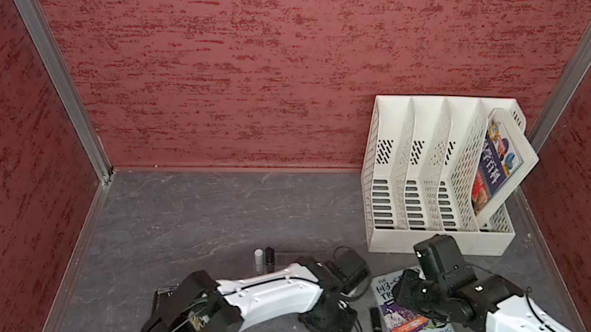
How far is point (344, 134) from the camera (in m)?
1.17
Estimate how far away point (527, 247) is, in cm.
108.1
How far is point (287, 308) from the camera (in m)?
0.61
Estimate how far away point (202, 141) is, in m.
1.20
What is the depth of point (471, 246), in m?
1.04
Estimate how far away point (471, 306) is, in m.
0.59
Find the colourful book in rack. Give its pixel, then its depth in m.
(502, 157), 0.970 m
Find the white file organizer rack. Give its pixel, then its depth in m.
(417, 168), 1.190 m
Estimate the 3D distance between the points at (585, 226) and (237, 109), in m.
0.88
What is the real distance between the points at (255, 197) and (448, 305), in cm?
66.0
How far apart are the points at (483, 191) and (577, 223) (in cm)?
23.2
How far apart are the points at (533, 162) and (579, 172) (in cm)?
18.4
